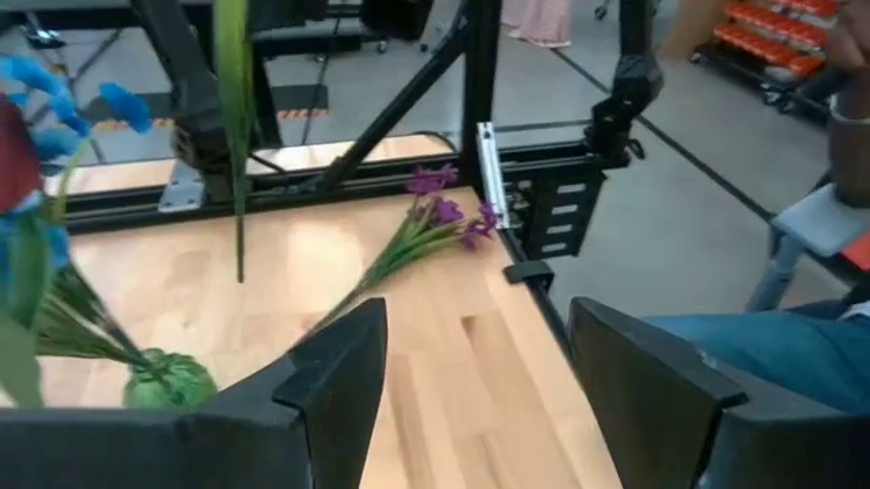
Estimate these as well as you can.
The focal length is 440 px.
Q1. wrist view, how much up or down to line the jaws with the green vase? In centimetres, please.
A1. Should be 17.6 cm down.

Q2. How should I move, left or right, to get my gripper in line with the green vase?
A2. Left for the green vase.

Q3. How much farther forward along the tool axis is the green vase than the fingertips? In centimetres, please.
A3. 20.5 cm forward.

